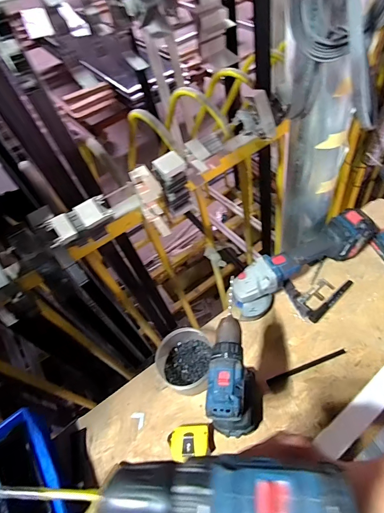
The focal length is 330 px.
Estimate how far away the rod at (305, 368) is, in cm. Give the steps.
Endpoints: (266, 384), (345, 350)
Physical size ≈ 17.7 cm
Size in pixels = √((345 - 266)² + (384 - 350)²) = 86 px
Distance from the camera = focal length × physical size / size in pixels = 330 × 17.7 / 86 = 67.9 cm
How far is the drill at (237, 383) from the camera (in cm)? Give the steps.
Endpoints: (231, 314), (230, 437)
Physical size ≈ 21.1 cm
Size in pixels = √((231 - 230)² + (437 - 314)²) = 123 px
Distance from the camera = focal length × physical size / size in pixels = 330 × 21.1 / 123 = 56.6 cm
